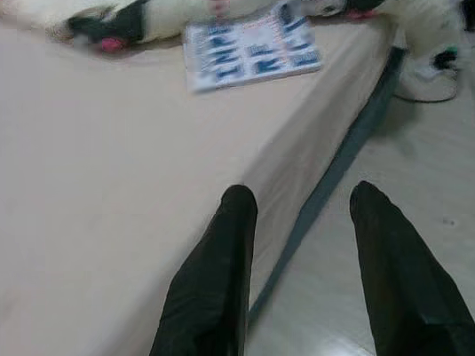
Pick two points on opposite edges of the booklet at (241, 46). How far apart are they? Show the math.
Real size ≈ 20.1 cm
Edge pixels: (185, 57), (313, 32)
Apparent size = sqrt((313 - 185)^2 + (57 - 32)^2) = 130 px
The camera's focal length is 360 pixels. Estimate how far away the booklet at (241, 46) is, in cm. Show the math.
Distance from the camera = focal length * real size / apparent size = 360 * 20.1 / 130 = 55.7 cm
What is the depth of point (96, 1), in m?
0.551
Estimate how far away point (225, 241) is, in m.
0.078
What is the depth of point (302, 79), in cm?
50.6
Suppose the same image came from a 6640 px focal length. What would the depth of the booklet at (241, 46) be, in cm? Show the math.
Distance from the camera = focal length * real size / apparent size = 6640 * 20.1 / 130 = 1026.6 cm
